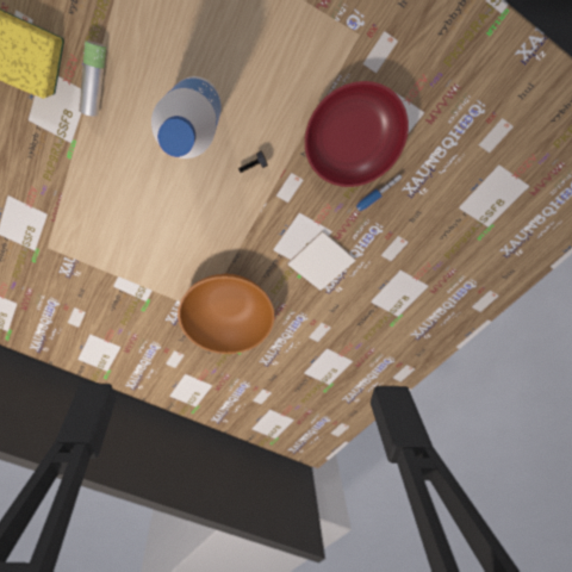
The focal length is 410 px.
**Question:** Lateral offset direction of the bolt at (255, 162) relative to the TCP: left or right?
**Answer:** Right.

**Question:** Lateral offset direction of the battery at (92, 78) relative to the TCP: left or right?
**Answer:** Left.

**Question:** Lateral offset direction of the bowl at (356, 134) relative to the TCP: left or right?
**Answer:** Right.

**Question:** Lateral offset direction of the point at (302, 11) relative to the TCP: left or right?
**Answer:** Right.

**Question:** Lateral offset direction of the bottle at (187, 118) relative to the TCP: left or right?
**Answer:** Left.

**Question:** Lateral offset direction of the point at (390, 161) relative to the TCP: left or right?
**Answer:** Right.

